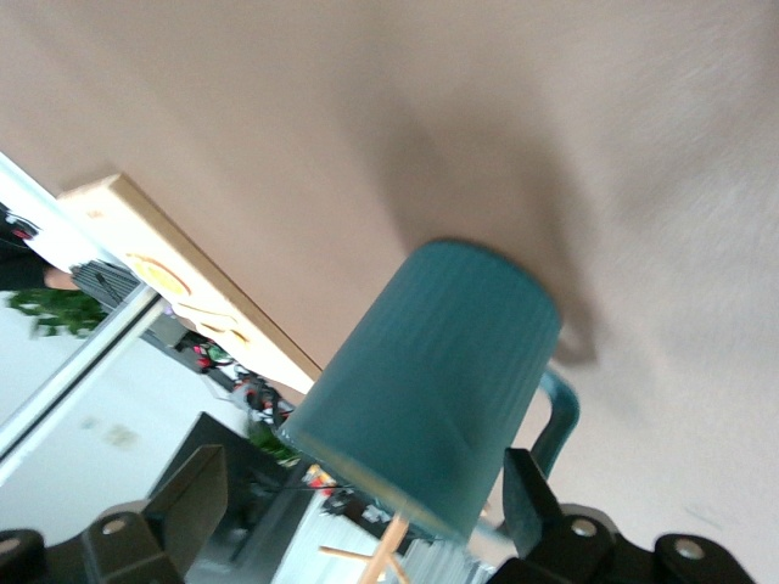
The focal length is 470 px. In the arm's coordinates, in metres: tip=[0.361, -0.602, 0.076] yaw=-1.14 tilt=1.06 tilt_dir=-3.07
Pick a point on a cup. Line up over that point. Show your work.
Cup: pixel (433, 389)
Spot straight below the gripper: (363, 475)
Offset right in the picture: about 0.009 m
Offset up in the picture: about 0.021 m
Picture right, in the arm's axes = (cos(yaw), sin(yaw)) = (cos(-1.14), sin(-1.14)) = (0.418, -0.909)
Picture up, in the arm's axes = (-sin(yaw), cos(yaw)) = (0.909, 0.418)
Move = offset right * picture right + offset up * picture up = 0.009 * (0.418, -0.909) + 0.021 * (0.909, 0.418) = (0.023, 0.001) m
New position = tip + move = (0.361, -0.602) + (0.023, 0.001) = (0.384, -0.601) m
Distance to move = sqrt(0.023^2 + 0.001^2) = 0.023 m
Already lined up (within 0.02 m)? 0.023 >= 0.02, so no
